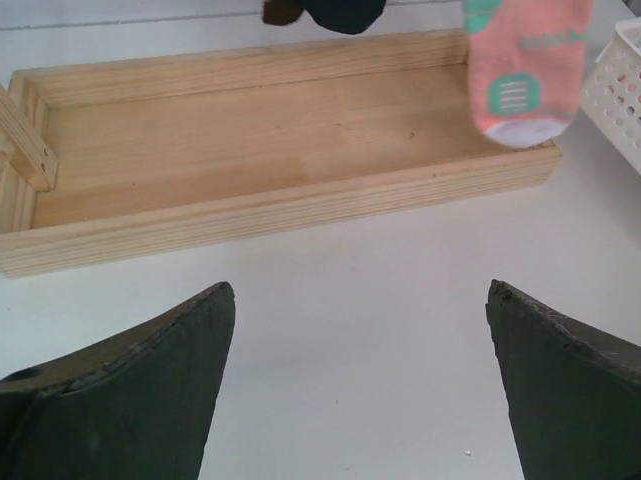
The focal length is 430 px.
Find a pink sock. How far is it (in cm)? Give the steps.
Position in the image: (523, 70)
Endpoints: (468, 74), (582, 74)
Size in pixels = 582 - 468 = 114 px
Real size ≈ 9.3 cm
Depth = focal length * real size / size in pixels = 430 * 9.3 / 114 = 35.1 cm
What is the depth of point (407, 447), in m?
0.354
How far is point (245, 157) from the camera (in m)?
0.486
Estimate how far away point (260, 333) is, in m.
0.393
